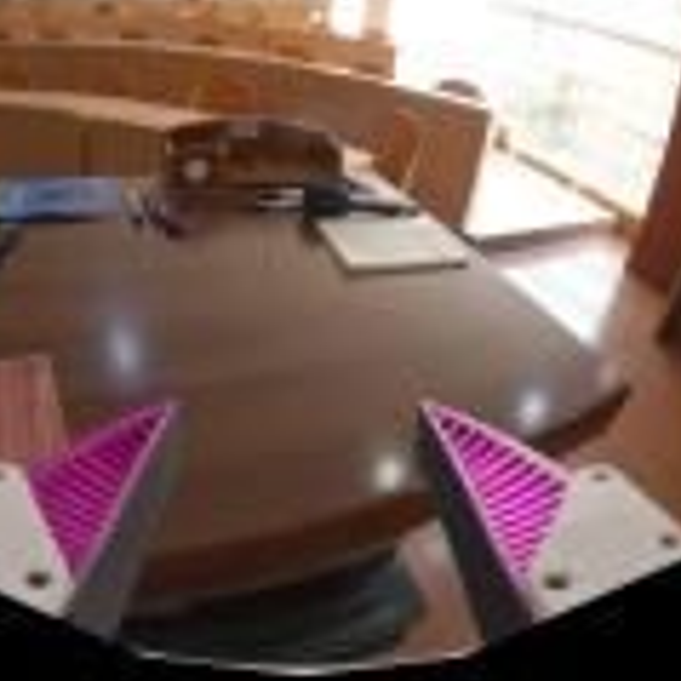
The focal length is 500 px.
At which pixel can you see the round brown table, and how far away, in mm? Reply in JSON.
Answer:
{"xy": [266, 357], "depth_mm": 644}

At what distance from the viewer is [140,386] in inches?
21.92

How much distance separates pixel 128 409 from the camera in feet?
1.73

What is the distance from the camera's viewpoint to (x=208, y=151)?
37.41 inches

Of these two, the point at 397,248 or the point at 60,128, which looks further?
the point at 60,128

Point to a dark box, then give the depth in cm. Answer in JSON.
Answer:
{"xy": [254, 157], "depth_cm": 108.2}

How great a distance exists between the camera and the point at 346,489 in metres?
0.51

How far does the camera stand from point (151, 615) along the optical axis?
3.562ft

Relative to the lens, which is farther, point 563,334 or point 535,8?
point 535,8

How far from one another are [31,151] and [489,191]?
3.43m

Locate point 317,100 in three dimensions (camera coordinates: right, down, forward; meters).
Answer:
(-0.133, -1.506, 2.906)

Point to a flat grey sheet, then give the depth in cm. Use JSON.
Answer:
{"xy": [392, 243], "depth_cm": 94.3}

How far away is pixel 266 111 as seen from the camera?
299.9 centimetres

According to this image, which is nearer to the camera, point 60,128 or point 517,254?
point 60,128

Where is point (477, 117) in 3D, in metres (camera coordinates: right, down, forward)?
(0.857, -1.304, 2.733)

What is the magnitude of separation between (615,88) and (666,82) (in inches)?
23.04

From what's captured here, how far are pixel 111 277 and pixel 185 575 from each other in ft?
1.55

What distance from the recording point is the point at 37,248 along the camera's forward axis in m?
0.72

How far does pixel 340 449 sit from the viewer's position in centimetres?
54.7

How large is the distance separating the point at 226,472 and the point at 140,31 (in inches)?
168.71
